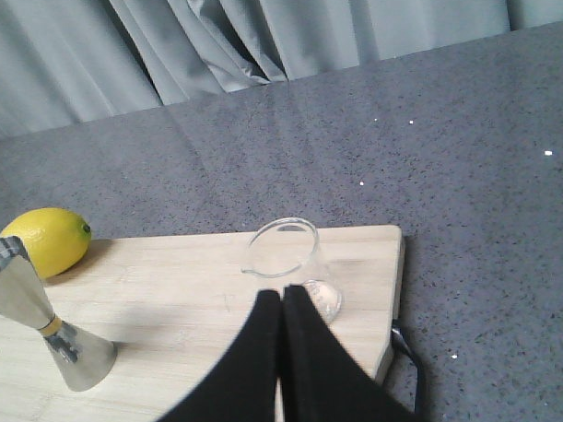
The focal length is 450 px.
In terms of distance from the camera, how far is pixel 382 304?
0.960ft

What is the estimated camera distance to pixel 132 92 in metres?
0.756

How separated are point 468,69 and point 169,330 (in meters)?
0.421

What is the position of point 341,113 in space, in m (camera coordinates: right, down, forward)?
(0.071, -0.116, 0.534)

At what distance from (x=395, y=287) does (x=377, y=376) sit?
0.062 m

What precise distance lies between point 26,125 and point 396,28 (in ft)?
2.338

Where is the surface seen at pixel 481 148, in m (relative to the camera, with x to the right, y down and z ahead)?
(0.178, -0.055, 0.400)

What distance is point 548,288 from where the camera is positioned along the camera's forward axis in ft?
0.925

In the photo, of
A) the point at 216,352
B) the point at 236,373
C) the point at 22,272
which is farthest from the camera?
the point at 216,352

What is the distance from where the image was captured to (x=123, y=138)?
70.7 centimetres

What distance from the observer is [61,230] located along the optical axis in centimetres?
41.4

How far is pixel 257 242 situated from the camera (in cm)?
29.1

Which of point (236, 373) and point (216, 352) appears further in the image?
point (216, 352)

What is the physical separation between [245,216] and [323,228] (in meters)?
0.089

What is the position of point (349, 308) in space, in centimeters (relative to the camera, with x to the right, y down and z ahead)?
(4.5, 6.4, 30.0)

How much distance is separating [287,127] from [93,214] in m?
0.261

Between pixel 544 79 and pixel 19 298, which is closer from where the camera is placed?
pixel 19 298

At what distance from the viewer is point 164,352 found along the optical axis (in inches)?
12.97

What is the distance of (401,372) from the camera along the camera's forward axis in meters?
0.274

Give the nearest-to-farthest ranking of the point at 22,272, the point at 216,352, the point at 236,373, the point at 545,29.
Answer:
the point at 236,373 → the point at 22,272 → the point at 216,352 → the point at 545,29

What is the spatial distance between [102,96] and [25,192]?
8.16 inches

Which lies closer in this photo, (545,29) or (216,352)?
(216,352)

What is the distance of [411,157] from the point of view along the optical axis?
42.6 cm
